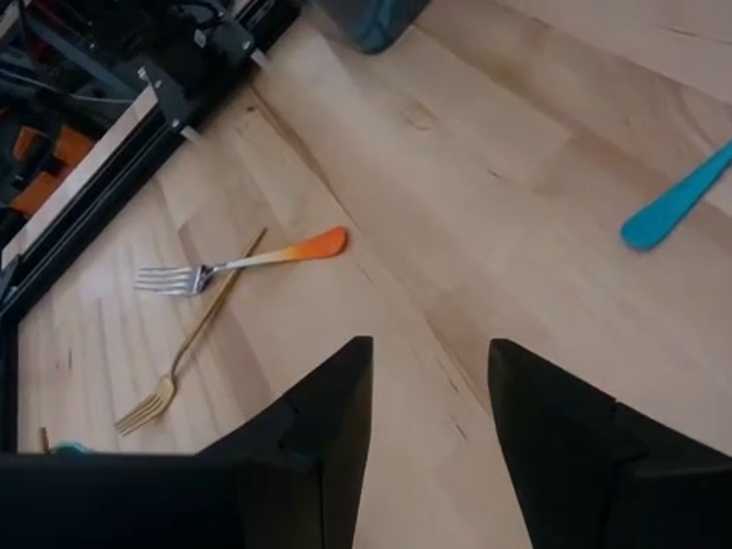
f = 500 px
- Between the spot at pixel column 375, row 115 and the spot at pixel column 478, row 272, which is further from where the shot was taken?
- the spot at pixel column 375, row 115
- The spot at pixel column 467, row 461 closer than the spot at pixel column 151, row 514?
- no
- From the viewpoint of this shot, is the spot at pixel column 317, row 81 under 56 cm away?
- yes
